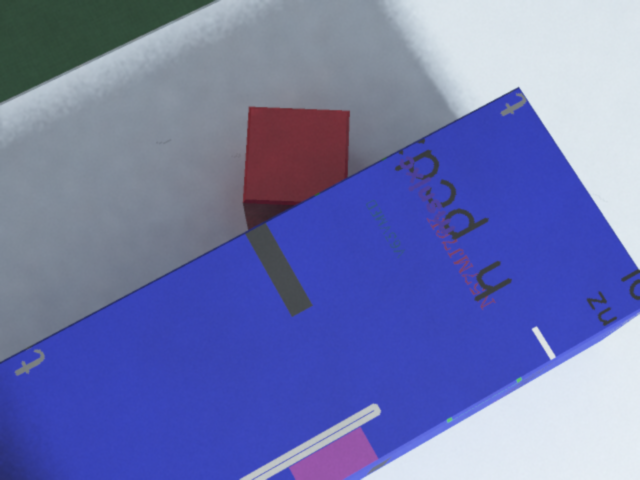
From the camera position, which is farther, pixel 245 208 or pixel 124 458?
pixel 245 208

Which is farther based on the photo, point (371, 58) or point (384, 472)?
point (371, 58)

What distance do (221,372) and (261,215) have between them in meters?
0.078

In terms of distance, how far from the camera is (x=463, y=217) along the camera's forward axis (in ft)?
1.054

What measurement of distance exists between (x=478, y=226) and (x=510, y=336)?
0.034 m

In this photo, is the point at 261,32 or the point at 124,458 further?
the point at 261,32

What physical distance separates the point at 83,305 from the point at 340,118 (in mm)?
112

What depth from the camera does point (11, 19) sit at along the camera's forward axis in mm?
1091

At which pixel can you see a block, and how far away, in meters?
(291, 157), 0.361 meters

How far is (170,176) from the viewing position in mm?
395

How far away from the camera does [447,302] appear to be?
314 mm

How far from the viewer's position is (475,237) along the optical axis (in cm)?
32.0

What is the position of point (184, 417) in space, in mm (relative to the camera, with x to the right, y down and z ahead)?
(-38, 50, 305)

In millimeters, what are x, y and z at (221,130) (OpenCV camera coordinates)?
(-36, -40, 400)

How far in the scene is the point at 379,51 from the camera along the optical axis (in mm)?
409

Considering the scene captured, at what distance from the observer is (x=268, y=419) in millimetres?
305

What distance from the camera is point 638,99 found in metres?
0.405

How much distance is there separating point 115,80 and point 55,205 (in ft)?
0.173
